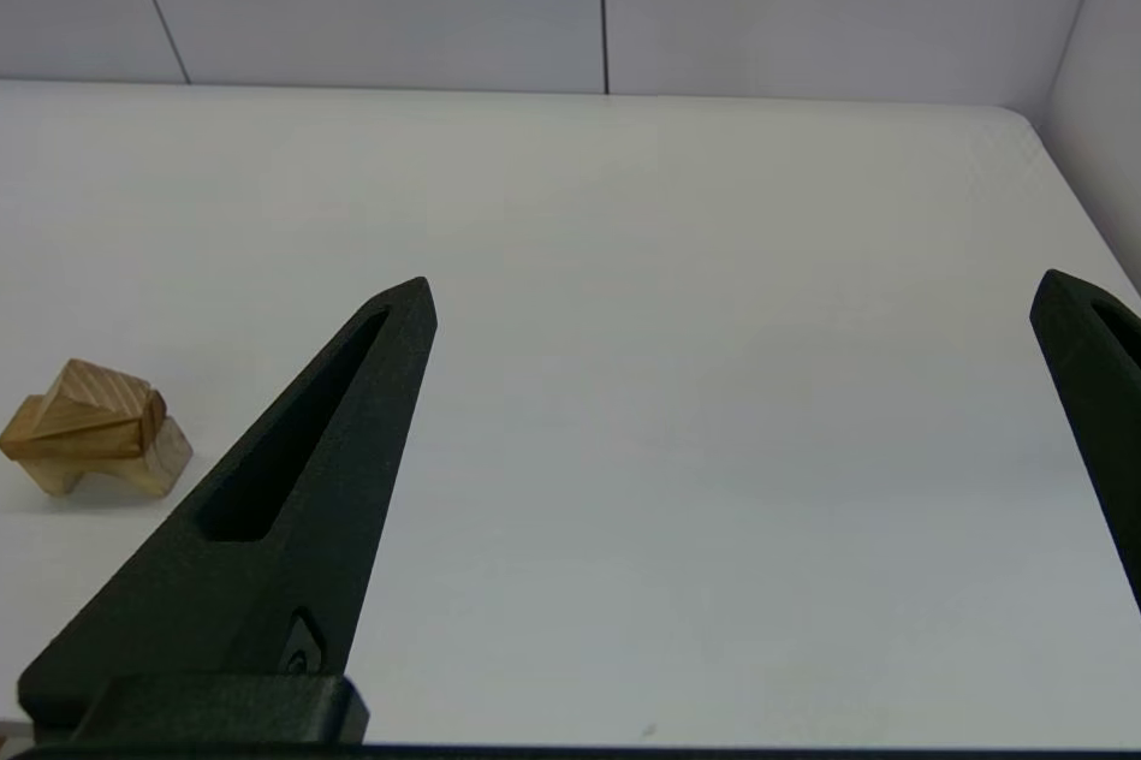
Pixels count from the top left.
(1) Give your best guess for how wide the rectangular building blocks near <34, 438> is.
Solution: 68 millimeters
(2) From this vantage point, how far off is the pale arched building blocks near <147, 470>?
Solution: 361 millimeters
